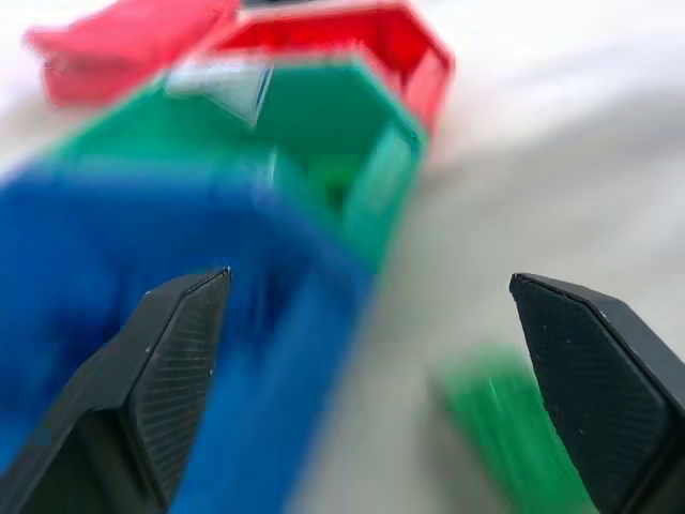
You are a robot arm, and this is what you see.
- Give me the range from the camera to the spot at pixel x=247, y=197.
- 0.145 metres
- The spot at pixel x=343, y=259 from the spot at pixel x=423, y=389, distance?
- 0.060 metres
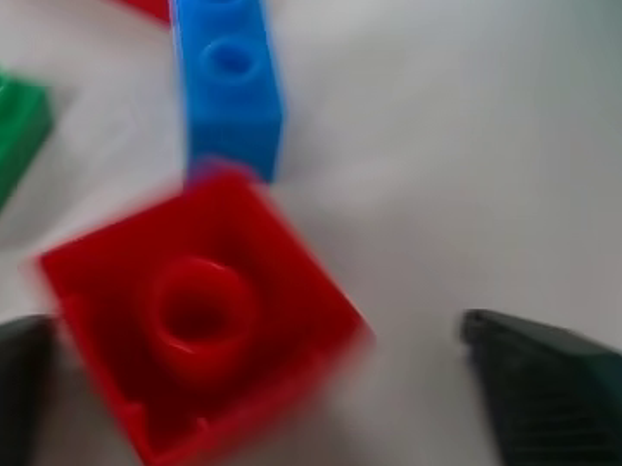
- Give me the range from the camera to the square red block at x=204, y=321.
- 0.097 metres
- The spot at pixel x=199, y=154 from the square red block at x=204, y=321, distance?
- 0.033 metres
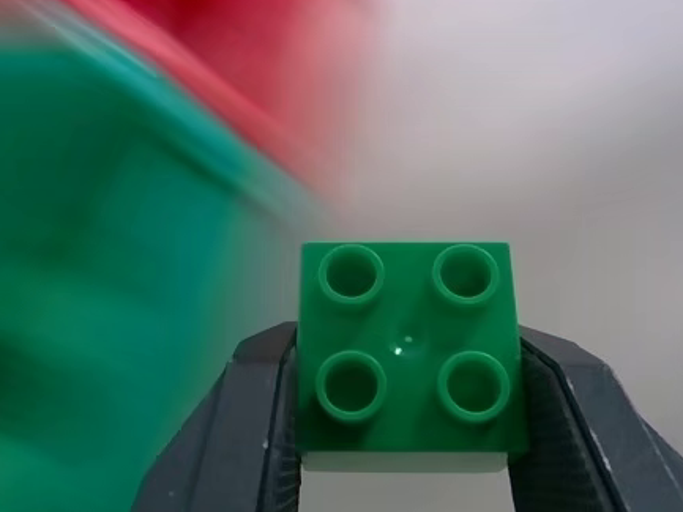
- Give me the range from the camera to the square green block at x=406, y=355.
- 0.083 metres
- The square green block at x=406, y=355 from the spot at pixel x=343, y=452, distance?
- 0.015 metres
